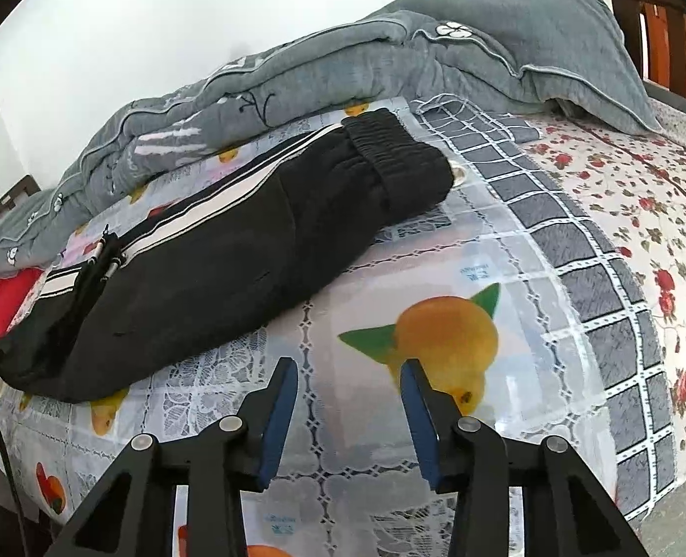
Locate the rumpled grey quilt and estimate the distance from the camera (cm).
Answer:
(342, 67), 40.5 cm

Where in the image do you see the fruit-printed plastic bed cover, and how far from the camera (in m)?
[441, 269], 0.165 m

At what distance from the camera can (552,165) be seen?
231 millimetres

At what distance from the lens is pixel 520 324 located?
0.13 metres

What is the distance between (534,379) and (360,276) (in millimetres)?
112

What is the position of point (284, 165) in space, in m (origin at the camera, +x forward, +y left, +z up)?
(0.278, 0.057, 0.110)

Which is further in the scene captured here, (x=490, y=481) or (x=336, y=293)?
(x=336, y=293)

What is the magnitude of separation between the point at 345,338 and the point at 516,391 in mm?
89

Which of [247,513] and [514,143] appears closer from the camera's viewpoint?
[247,513]

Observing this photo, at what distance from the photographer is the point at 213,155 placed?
1.683ft

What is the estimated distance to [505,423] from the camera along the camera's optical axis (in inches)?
4.29

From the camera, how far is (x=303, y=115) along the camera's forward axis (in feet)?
1.61

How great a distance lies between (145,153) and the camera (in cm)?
48.0

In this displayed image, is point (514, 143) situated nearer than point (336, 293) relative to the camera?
No

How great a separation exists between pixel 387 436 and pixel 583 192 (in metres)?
0.24

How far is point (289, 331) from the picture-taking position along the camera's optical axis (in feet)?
0.55

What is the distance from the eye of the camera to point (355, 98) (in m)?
0.45

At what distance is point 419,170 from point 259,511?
0.719 ft

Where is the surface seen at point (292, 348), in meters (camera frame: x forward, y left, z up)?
(0.158, 0.027, -0.037)

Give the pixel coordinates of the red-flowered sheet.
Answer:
[663, 210]
